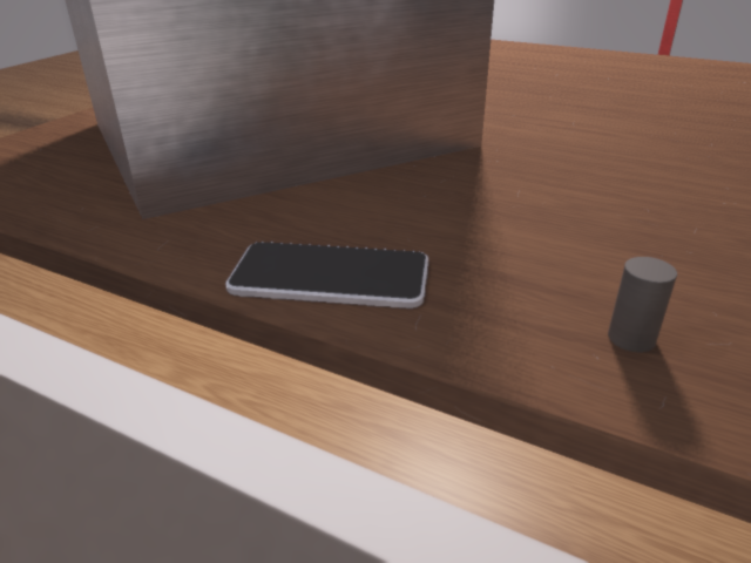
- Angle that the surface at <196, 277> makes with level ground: 0°
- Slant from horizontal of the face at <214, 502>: 90°
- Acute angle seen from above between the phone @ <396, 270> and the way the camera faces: 82°
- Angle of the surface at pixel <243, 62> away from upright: 0°
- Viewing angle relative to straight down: 57°
